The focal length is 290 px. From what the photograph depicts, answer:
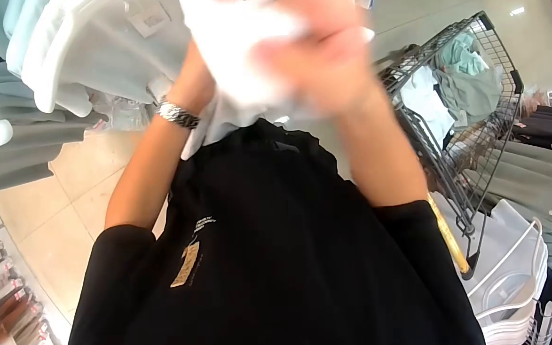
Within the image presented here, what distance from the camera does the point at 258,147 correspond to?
0.419 m

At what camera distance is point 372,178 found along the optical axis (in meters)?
0.299

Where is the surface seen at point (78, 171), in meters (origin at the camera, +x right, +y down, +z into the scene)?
(-1.090, -0.009, 1.338)

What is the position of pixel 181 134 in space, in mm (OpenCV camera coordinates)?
(-124, -50, 369)

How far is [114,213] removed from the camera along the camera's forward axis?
1.144 feet

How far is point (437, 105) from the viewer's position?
0.907m

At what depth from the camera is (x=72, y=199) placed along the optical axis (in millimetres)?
1324

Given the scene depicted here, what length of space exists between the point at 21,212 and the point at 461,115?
2.333m

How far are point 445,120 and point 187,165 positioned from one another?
36.07 inches

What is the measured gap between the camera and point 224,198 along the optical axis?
321 mm

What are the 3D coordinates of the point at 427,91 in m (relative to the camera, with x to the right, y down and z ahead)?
(0.532, -0.282, 0.886)

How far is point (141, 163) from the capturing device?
1.149 feet

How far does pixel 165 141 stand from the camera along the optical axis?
0.353 meters

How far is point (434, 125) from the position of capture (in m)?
0.893
